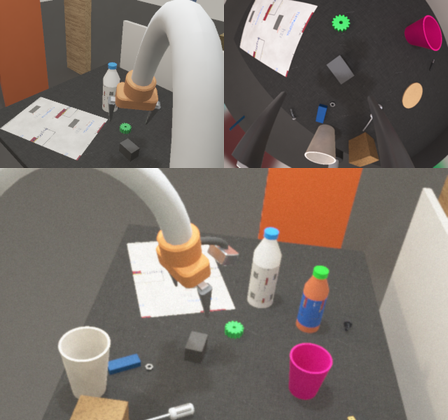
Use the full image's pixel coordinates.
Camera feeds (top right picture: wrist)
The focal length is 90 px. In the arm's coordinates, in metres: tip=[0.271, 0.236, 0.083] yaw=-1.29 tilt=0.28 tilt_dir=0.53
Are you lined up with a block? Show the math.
Block: at (340, 69)
Spot straight below the gripper: (334, 74)
Error right in the image ≈ 0.013 m
Error up in the image ≈ 0.011 m
Image right, in the arm's axes = (cos(yaw), sin(yaw)) = (cos(-1.29), sin(-1.29)) = (0.277, -0.961)
Image up, in the arm's axes = (-sin(yaw), cos(yaw)) = (0.961, 0.277)
Move = error right · image right + error up · image up = 0.013 · (0.277, -0.961) + 0.011 · (0.961, 0.277) = (0.014, -0.009) m
Goal = tip + move = (0.271, 0.236) + (0.014, -0.009) = (0.285, 0.227) m
Length of the move = √(0.014² + (-0.009)²) = 0.017 m
Lined up (within 0.02 m)? 0.017 < 0.02, so yes
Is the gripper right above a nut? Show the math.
Nut: at (332, 105)
Spot straight below the gripper: (334, 74)
Error right in the image ≈ -0.004 m
Error up in the image ≈ -0.094 m
Image right, in the arm's axes = (cos(yaw), sin(yaw)) = (cos(-1.29), sin(-1.29)) = (0.277, -0.961)
Image up, in the arm's axes = (-sin(yaw), cos(yaw)) = (0.961, 0.277)
Move = error right · image right + error up · image up = -0.004 · (0.277, -0.961) + (-0.094) · (0.961, 0.277) = (-0.091, -0.022) m
Goal = tip + move = (0.271, 0.236) + (-0.091, -0.022) = (0.180, 0.214) m
Length of the move = √((-0.091)² + (-0.022)²) = 0.094 m
Lined up (within 0.02 m)? 0.094 ≥ 0.02, so no
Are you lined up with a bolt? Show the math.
Bolt: at (294, 116)
Spot straight below the gripper: (334, 74)
Error right in the image ≈ -0.133 m
Error up in the image ≈ -0.156 m
Image right, in the arm's axes = (cos(yaw), sin(yaw)) = (cos(-1.29), sin(-1.29)) = (0.277, -0.961)
Image up, in the arm's axes = (-sin(yaw), cos(yaw)) = (0.961, 0.277)
Move = error right · image right + error up · image up = -0.133 · (0.277, -0.961) + (-0.156) · (0.961, 0.277) = (-0.187, 0.085) m
Goal = tip + move = (0.271, 0.236) + (-0.187, 0.085) = (0.084, 0.321) m
Length of the move = √((-0.187)² + 0.085²) = 0.205 m
Lined up (within 0.02 m)? 0.205 ≥ 0.02, so no
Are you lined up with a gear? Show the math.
Gear: at (340, 20)
Spot straight below the gripper: (334, 74)
Error right in the image ≈ 0.008 m
Error up in the image ≈ 0.118 m
Image right, in the arm's axes = (cos(yaw), sin(yaw)) = (cos(-1.29), sin(-1.29)) = (0.277, -0.961)
Image up, in the arm's axes = (-sin(yaw), cos(yaw)) = (0.961, 0.277)
Move = error right · image right + error up · image up = 0.008 · (0.277, -0.961) + 0.118 · (0.961, 0.277) = (0.116, 0.025) m
Goal = tip + move = (0.271, 0.236) + (0.116, 0.025) = (0.387, 0.261) m
Length of the move = √(0.116² + 0.025²) = 0.119 m
Lined up (within 0.02 m)? 0.119 ≥ 0.02, so no
